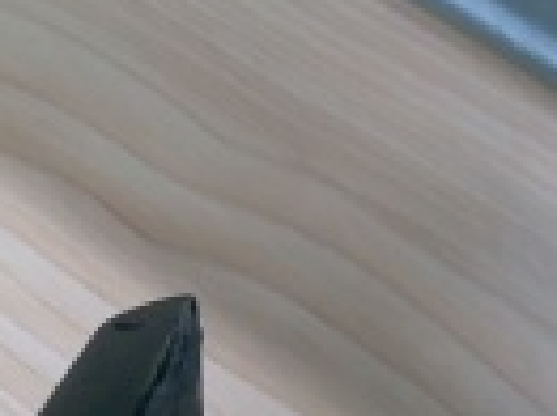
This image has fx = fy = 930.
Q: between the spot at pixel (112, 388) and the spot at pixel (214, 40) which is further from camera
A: The spot at pixel (214, 40).
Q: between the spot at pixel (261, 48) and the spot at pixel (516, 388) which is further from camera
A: The spot at pixel (261, 48).
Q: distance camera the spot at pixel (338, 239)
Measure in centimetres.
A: Approx. 19.7 centimetres.
